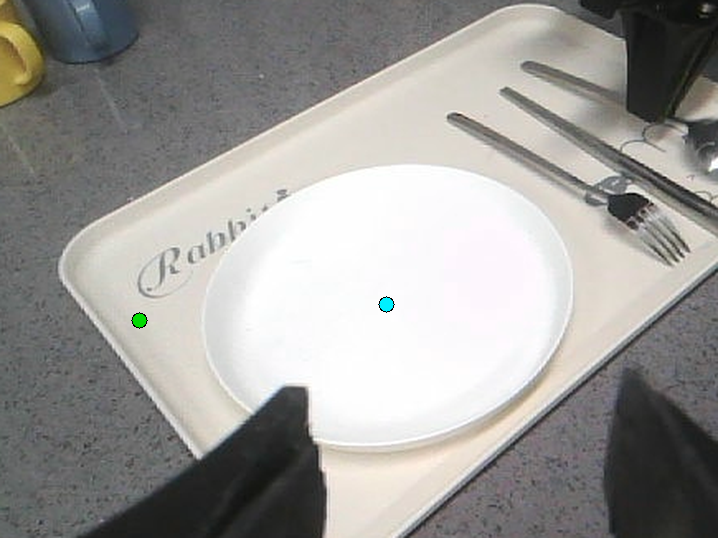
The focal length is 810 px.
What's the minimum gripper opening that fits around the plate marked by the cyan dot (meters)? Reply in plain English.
The plate marked by the cyan dot: about 0.180 metres.
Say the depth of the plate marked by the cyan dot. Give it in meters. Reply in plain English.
The depth is 0.413 metres.
